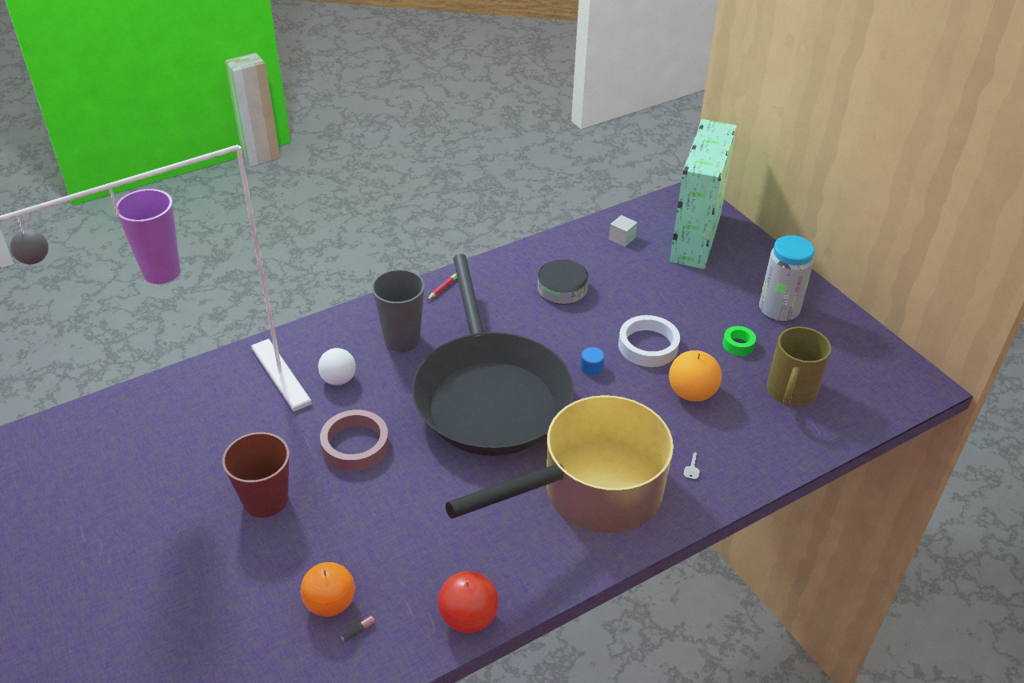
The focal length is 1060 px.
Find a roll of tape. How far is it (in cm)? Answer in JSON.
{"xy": [649, 356], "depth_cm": 165.9}
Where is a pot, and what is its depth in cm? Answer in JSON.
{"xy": [596, 457], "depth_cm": 153.0}
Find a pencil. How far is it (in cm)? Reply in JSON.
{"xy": [443, 286], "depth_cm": 179.7}
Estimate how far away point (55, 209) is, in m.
3.45
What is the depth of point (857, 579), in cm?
206.5
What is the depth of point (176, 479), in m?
1.49
